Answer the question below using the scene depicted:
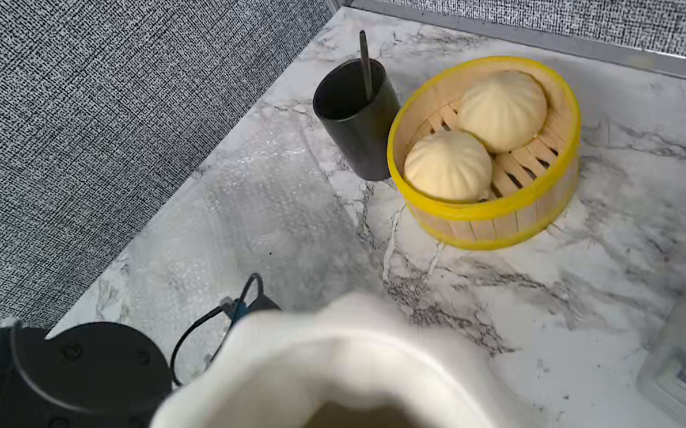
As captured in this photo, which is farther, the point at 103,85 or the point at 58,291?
the point at 58,291

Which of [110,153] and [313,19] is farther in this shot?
[313,19]

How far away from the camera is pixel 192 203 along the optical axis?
0.598 meters

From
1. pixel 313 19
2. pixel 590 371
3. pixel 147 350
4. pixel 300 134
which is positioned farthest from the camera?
pixel 313 19

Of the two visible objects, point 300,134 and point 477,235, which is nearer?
point 477,235

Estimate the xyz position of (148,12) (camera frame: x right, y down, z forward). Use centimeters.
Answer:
(-27.3, -26.4, 56.1)

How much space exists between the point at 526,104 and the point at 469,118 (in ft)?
0.161

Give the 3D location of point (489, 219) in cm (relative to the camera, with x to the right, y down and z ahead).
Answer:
(11.6, 0.4, 30.3)

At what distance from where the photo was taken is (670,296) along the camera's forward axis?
0.889ft

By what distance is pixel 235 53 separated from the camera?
65.0cm

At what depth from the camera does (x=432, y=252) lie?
1.237 feet

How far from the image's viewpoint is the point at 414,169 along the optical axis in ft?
1.134

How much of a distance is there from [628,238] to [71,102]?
2.197 ft

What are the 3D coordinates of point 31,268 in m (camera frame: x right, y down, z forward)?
(-0.468, 0.077, 0.598)

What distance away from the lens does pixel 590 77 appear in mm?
394

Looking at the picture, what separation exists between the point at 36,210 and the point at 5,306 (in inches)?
5.98

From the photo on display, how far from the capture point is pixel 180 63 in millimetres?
608

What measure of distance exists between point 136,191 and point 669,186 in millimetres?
687

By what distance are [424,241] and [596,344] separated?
0.165 meters

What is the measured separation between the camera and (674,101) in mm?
340

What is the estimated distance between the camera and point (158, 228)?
1.983 ft

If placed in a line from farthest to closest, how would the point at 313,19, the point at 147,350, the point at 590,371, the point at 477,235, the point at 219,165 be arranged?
the point at 313,19 → the point at 219,165 → the point at 477,235 → the point at 590,371 → the point at 147,350

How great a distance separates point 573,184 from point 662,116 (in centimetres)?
11.1
